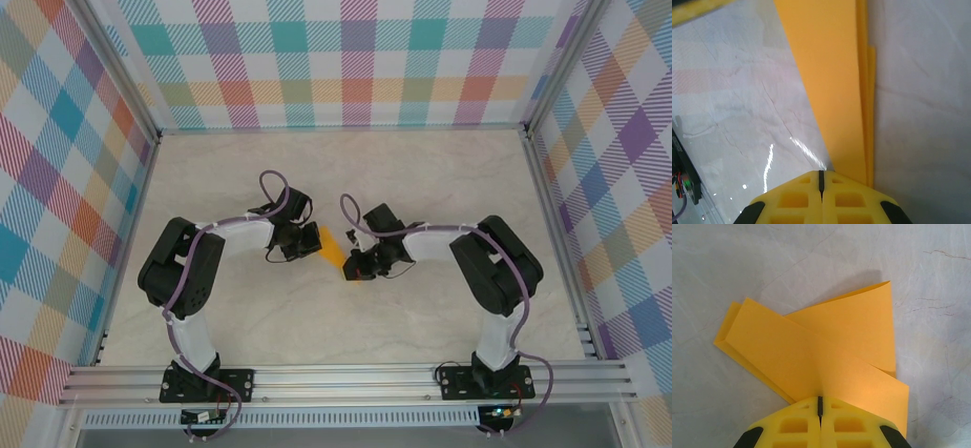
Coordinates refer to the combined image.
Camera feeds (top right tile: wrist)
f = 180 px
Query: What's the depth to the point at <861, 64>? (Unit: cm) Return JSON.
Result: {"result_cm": 6.3}
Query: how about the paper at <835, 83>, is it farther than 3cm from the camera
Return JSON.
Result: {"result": true}
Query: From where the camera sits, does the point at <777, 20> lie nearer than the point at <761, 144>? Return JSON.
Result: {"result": true}
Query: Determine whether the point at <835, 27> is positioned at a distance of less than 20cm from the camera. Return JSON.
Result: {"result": true}
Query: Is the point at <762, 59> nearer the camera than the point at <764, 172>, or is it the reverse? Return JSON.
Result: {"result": "point at <762, 59>"}
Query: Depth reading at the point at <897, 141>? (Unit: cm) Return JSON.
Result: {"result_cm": 6.5}
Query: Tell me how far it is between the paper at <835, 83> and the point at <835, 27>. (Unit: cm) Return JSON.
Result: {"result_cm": 2.0}
